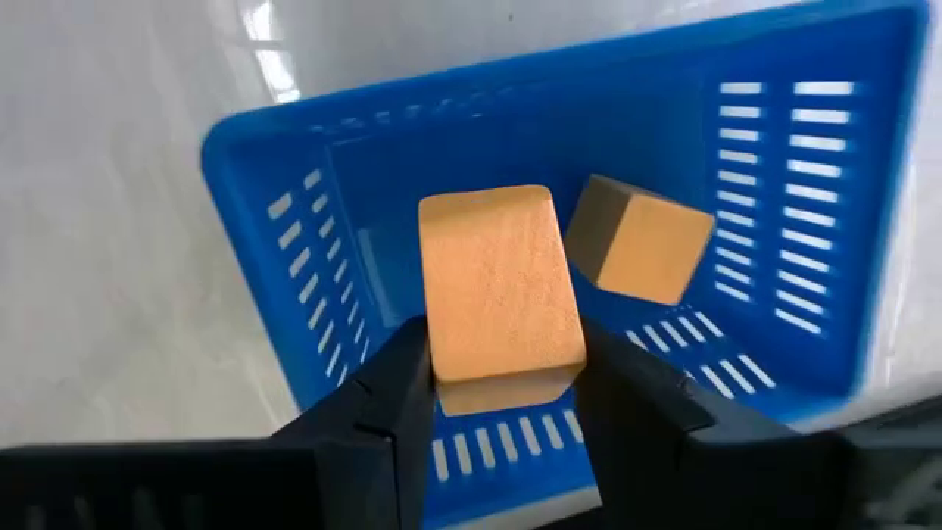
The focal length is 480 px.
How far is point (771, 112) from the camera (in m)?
0.14
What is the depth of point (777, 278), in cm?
15.0
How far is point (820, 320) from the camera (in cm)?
13.8
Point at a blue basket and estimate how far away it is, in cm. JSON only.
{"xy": [741, 111], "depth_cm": 14.8}
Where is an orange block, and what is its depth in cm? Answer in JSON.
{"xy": [505, 329], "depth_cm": 8.9}
